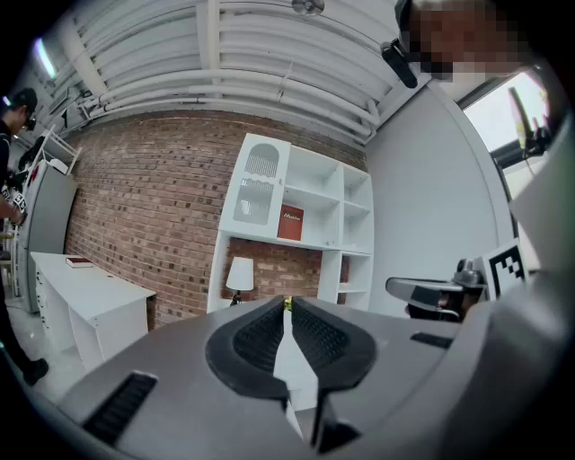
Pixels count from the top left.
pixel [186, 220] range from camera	0.891 meters.
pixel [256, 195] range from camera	0.717 meters.
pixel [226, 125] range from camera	1.102 meters.
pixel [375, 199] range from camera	1.300 meters.
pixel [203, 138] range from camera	1.020 meters.
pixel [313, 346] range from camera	0.073 meters.
